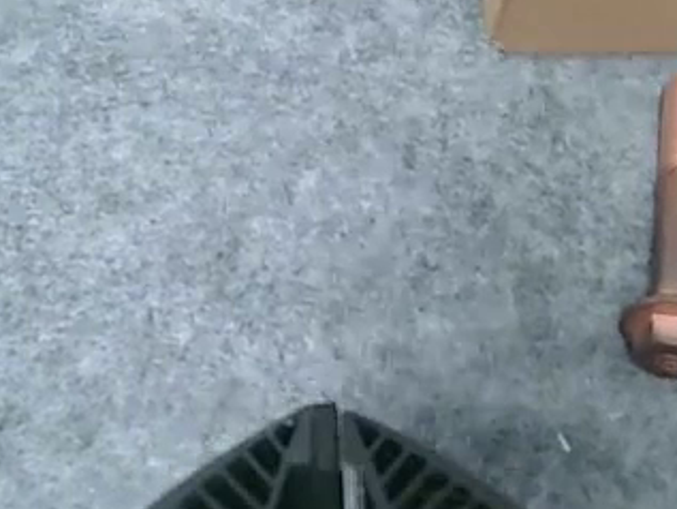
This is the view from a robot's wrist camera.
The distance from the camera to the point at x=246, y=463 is 12 cm.
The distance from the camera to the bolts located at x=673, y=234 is 20 cm.
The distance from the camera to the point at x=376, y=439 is 13 cm.
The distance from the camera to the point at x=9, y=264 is 19 cm.
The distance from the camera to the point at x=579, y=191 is 21 cm.
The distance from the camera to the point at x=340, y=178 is 21 cm.
